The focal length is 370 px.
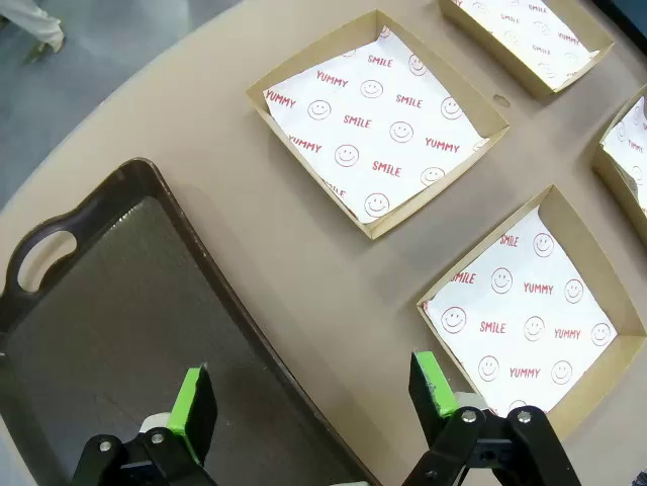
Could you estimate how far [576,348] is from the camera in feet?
0.728

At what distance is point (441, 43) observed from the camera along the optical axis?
27.6 centimetres

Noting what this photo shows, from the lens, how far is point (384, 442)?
229mm

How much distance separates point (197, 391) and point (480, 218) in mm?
220

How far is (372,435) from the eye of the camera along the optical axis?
0.230m

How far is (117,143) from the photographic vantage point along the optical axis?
0.944 ft

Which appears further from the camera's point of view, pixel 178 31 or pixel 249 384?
pixel 178 31

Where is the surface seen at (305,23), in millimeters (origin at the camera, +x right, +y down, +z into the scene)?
(-11, -206, 291)

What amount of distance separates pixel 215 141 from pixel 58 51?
162.7 centimetres

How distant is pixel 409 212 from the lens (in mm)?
248

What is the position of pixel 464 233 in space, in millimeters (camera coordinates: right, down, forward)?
(105, -12, 248)

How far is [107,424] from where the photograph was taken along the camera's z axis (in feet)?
0.798

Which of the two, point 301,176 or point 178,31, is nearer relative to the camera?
point 301,176

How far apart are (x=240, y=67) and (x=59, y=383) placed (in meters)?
0.322

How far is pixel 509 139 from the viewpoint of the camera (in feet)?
0.840

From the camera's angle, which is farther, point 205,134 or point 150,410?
point 205,134

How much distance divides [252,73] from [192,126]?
6.8cm
